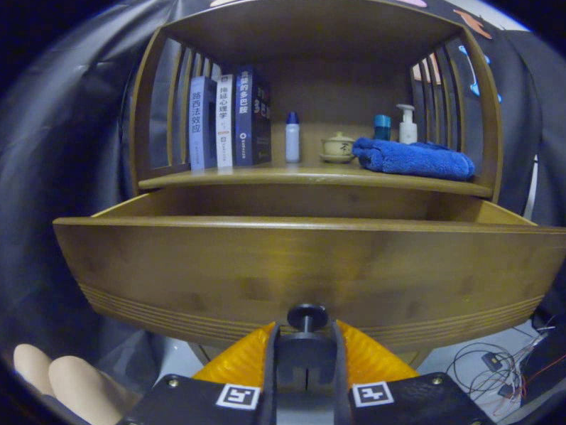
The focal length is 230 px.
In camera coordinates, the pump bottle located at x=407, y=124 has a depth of 459 millimeters.
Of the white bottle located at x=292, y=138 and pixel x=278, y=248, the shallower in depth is pixel x=278, y=248.
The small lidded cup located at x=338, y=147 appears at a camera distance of 482 millimeters.
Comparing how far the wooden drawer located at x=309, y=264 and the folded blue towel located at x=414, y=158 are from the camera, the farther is the folded blue towel.
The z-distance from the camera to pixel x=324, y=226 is 122 millimeters.
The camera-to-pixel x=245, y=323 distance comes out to 144 millimeters.
